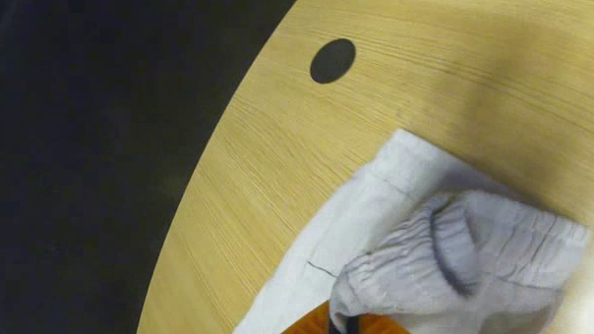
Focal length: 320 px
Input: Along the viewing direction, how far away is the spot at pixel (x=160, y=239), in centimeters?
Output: 45.3 cm from the camera.
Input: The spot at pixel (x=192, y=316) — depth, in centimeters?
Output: It's roughly 35.5 cm from the lens.
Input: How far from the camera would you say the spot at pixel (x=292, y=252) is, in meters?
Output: 0.249 m.
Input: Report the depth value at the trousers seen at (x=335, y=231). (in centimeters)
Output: I'd say 22.8 cm.
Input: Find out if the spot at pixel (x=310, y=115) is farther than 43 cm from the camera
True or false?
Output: false
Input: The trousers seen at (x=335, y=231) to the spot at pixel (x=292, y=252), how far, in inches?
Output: Somewhere around 1.8 in.
